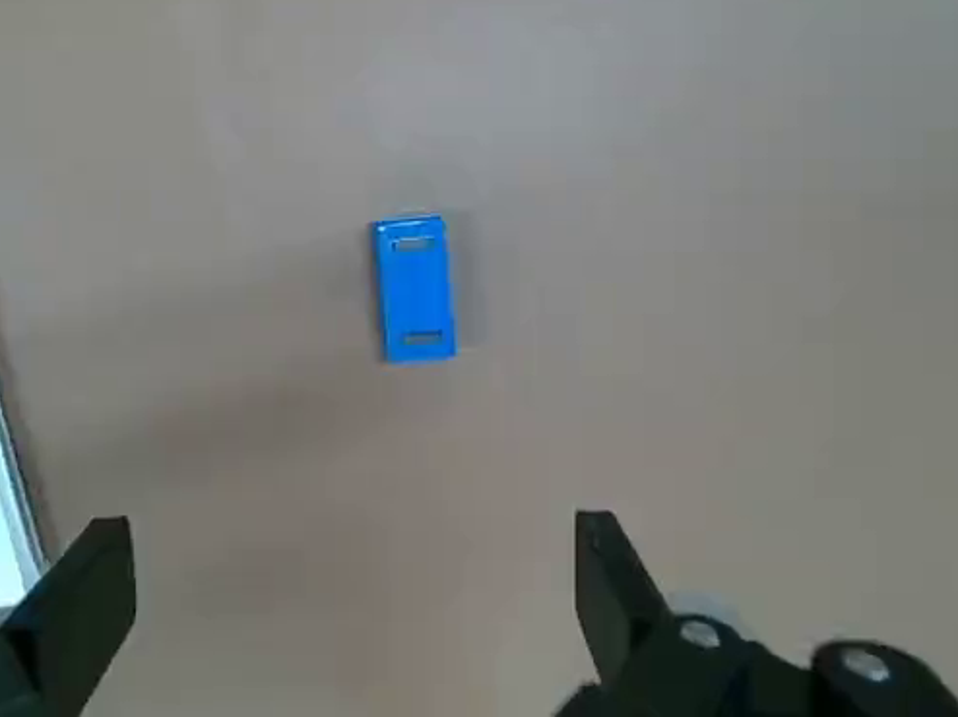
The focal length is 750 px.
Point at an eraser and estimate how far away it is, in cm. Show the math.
Position in the image: (414, 291)
Endpoints: (408, 215), (419, 360)
Span in the image = √((419 - 408)² + (360 - 215)²) = 145 px
Actual span ≈ 10.9 cm
Distance from the camera = focal length × actual span / span in the image = 750 × 10.9 / 145 = 56.4 cm
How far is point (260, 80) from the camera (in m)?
0.571
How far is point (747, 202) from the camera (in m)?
0.591
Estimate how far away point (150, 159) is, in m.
0.576
